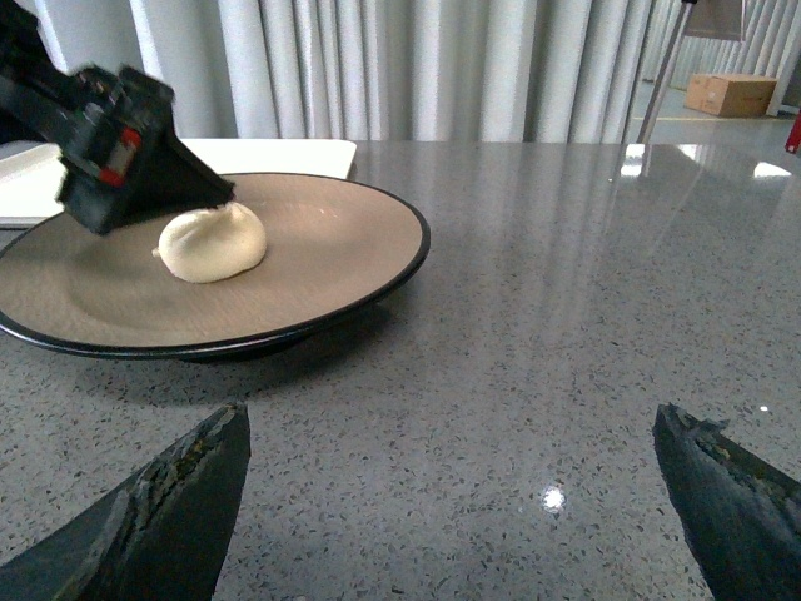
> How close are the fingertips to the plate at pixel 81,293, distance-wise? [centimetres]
From the fingertips, the distance to the plate at pixel 81,293 comes to 23.0 cm.
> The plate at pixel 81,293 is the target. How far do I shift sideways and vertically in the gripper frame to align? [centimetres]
In gripper coordinates, pointing the fingers straight at the plate at pixel 81,293 calls for a shift of 17.1 cm to the left and 5.1 cm down.
